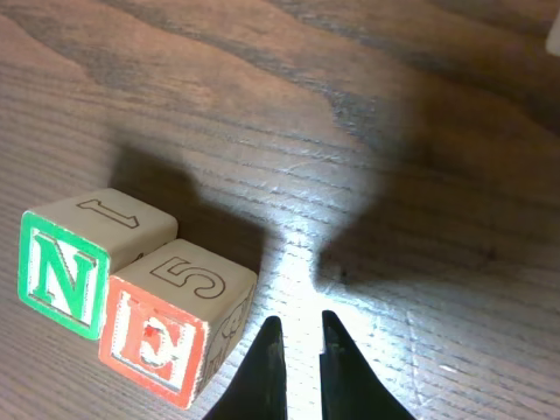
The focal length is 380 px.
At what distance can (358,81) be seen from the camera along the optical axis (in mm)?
93

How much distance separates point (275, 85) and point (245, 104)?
0.033 ft

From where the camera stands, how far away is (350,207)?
10.2cm

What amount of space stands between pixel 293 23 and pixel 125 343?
3.67 inches

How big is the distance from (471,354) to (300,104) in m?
0.081

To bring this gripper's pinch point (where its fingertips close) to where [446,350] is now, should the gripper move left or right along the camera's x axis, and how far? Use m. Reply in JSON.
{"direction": "right", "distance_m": 0.043}

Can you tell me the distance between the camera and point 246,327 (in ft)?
0.404

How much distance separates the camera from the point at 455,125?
0.088m

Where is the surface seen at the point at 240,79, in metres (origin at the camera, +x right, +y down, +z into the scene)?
(-0.011, -0.036, 0.103)

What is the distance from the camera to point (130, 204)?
0.393 feet

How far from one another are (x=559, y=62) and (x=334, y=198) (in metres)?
0.059

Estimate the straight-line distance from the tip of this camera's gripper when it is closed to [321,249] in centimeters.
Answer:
2.8

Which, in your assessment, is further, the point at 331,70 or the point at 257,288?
the point at 257,288

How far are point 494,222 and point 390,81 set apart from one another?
0.140 ft

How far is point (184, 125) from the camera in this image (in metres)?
0.113

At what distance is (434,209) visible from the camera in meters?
0.094

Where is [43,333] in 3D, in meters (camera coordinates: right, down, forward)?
(-0.098, 0.051, 0.160)

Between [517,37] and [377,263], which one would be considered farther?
[377,263]

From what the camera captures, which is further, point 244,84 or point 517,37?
point 244,84

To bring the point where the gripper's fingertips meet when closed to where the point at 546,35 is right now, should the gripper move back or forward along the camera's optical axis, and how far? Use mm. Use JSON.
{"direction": "back", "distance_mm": 17}

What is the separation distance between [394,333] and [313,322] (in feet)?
0.078

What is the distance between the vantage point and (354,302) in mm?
108

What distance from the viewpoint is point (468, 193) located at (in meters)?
0.091

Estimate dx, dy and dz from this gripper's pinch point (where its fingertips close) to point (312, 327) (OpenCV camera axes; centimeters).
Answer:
(0.7, 0.1, 2.0)

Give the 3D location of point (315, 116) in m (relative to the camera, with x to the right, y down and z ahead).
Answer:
(0.009, -0.025, 0.099)
